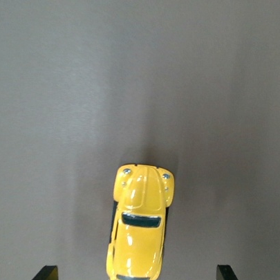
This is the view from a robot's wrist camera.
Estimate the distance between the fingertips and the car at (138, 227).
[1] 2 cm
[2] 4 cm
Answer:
[2]
